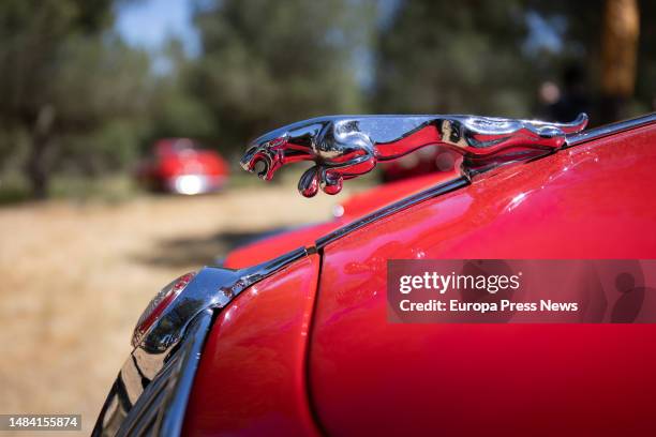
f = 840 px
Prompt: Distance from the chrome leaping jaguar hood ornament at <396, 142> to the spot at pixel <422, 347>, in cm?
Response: My estimate is 11.4 centimetres.

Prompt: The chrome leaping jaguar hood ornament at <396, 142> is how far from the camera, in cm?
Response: Approximately 46.9 centimetres.

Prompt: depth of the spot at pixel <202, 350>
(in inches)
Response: The depth is 18.3 inches.

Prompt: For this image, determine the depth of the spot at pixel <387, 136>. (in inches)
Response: The spot at pixel <387, 136> sits about 18.4 inches away.

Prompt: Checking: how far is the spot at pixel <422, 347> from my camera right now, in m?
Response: Roughly 0.447 metres from the viewpoint.

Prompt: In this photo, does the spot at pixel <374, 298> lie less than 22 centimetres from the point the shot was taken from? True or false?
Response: false

